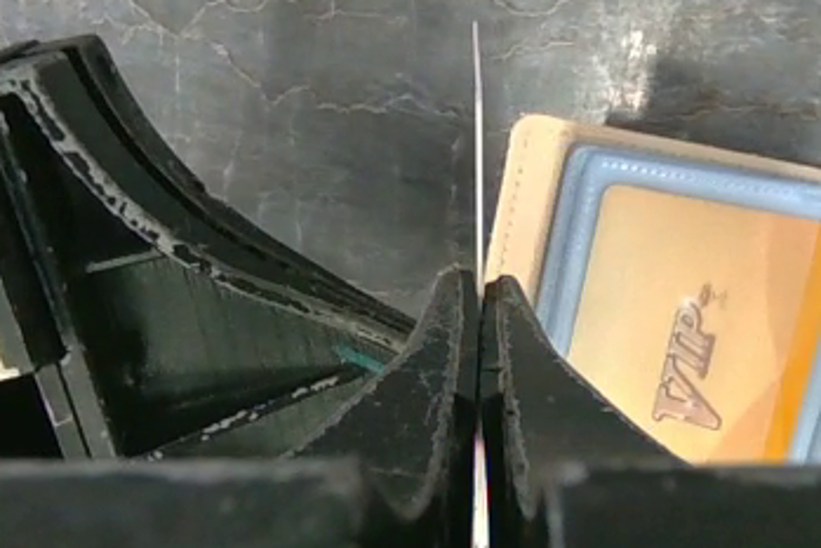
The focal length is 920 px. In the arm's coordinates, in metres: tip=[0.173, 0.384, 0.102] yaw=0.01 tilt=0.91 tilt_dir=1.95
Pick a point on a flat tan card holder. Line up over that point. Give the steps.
Flat tan card holder: pixel (523, 198)
Going straight down, the gripper lands at: (617, 245)
Offset right in the image ≈ -0.022 m
Offset up in the image ≈ 0.011 m
Image right, in the arm's axes = (cos(yaw), sin(yaw)) = (cos(0.01), sin(0.01)) = (1.000, 0.010)
Image up, in the arm's axes = (-sin(yaw), cos(yaw)) = (-0.010, 1.000)
Move = offset right * image right + offset up * image up = -0.022 * (1.000, 0.010) + 0.011 * (-0.010, 1.000) = (-0.022, 0.011) m
Goal = tip + move = (0.173, 0.384) + (-0.022, 0.011) = (0.151, 0.395) m
Length of the move = sqrt((-0.022)^2 + 0.011^2) = 0.025 m
Lined up already (within 0.02 m)? 0.025 >= 0.02, so no
